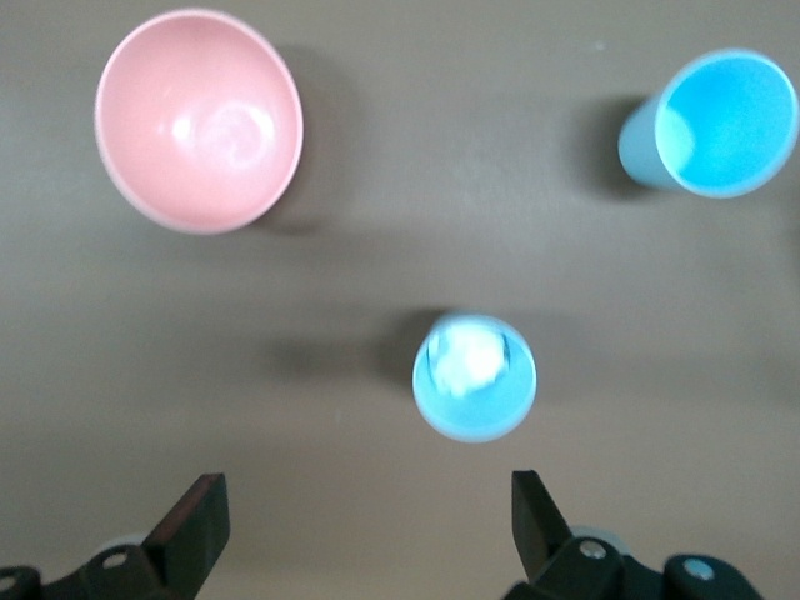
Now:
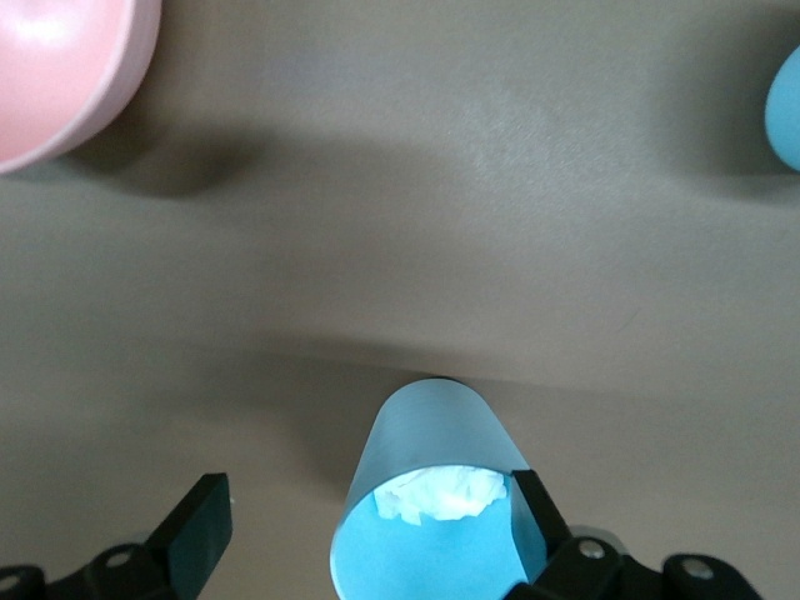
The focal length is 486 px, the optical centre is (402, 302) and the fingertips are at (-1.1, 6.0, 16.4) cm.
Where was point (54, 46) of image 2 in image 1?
[248, 173]
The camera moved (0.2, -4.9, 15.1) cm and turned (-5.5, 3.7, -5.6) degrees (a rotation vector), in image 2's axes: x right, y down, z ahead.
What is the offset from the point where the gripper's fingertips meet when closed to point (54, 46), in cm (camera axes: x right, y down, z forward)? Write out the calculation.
Match in image 1: (248, 173)
Lens distortion: small
With the camera's turn undone = (248, 173) rotated by (5.5, -3.7, 5.6) degrees = (224, 101)
Disparity in x = 224 - 54 = 170 px
Pixels from centre = 224 - 402 = -178 px
Depth = (focal length × move right - pixels from centre × move ahead) / disparity = (486 × 0.2 - (-178) × 15.1) / 170 = (97.2 - (-2687.8)) / 170 = 2785 / 170 = 16.4 cm
Right of the camera ≈ -11.9 cm
Down from the camera ≈ -8.7 cm
From the fingertips = (right, down, depth) - fingertips = (-11.9, -8.7, 16.4) - (-1.1, 6.0, 16.4) = (-10.8, -14.7, 0.0) cm
Between the fingers? no
